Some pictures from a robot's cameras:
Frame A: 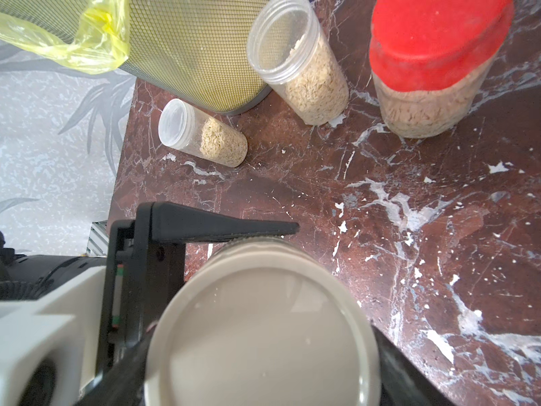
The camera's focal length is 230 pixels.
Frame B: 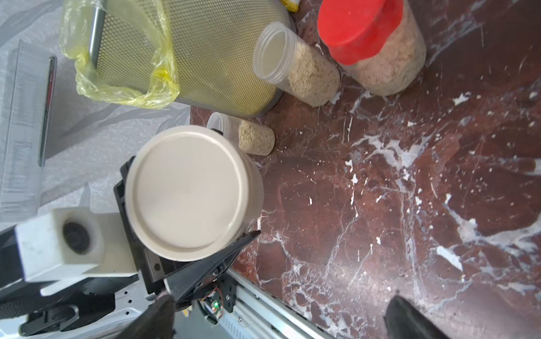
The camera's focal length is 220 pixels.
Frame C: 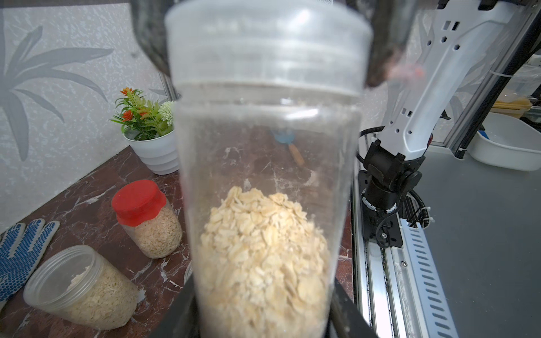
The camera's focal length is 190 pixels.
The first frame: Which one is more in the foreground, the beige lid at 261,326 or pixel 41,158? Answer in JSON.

{"result": "beige lid at 261,326"}

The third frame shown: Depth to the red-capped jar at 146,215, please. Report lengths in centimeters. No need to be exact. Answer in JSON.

{"result_cm": 29}

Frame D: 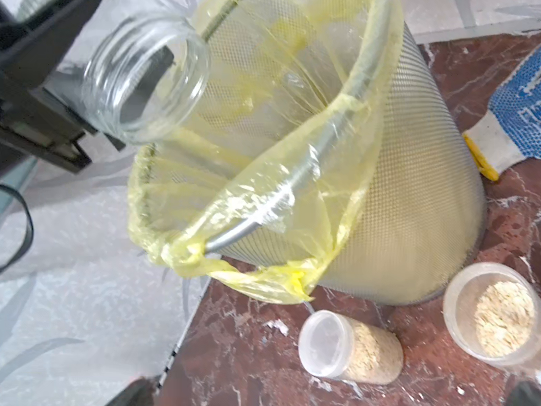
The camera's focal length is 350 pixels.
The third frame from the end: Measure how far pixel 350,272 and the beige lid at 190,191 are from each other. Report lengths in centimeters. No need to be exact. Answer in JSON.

{"result_cm": 27}

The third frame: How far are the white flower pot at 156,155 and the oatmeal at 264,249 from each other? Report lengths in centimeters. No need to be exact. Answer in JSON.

{"result_cm": 50}

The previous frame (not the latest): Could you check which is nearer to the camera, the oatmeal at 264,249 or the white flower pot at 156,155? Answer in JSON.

{"result": "oatmeal"}

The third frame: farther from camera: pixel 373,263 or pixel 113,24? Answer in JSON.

{"result": "pixel 113,24"}

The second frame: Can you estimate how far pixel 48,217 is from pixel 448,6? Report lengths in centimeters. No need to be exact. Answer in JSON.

{"result_cm": 39}

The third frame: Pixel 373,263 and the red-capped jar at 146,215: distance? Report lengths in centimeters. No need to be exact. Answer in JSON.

{"result_cm": 40}

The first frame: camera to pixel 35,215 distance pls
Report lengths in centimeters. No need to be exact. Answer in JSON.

{"result_cm": 54}

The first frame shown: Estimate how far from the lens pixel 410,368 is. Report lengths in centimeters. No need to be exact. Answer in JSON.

{"result_cm": 7}

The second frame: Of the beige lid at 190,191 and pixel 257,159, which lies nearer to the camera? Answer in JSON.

{"result": "beige lid at 190,191"}

